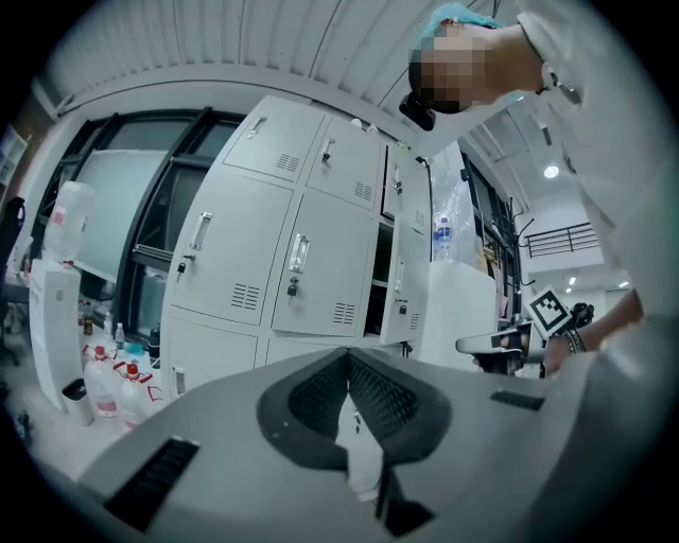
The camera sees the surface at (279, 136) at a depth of 46.0 centimetres.
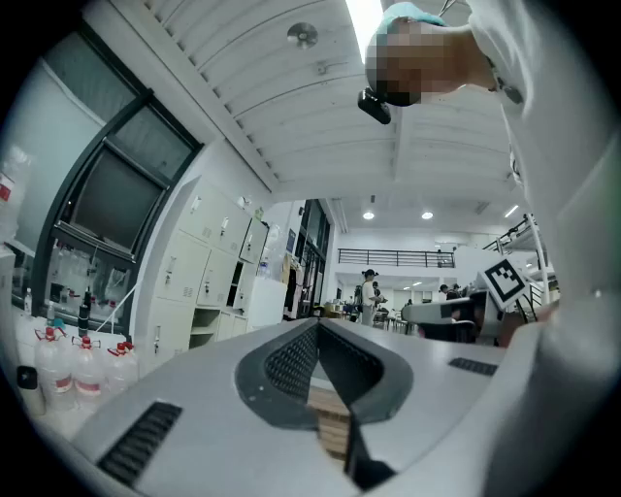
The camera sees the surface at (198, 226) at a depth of 88.1 centimetres.
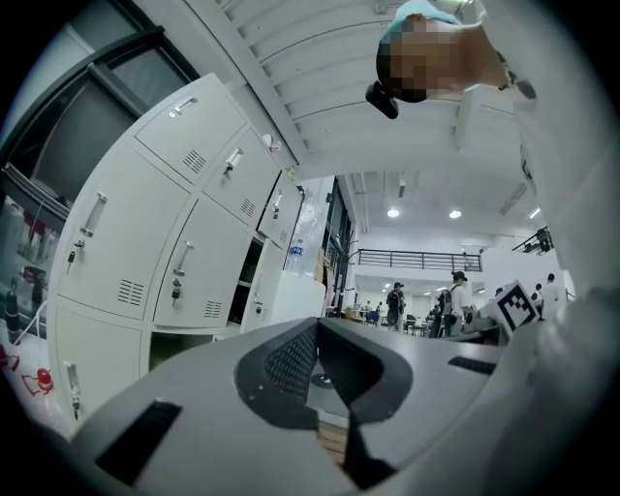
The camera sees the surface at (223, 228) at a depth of 50.6 centimetres.
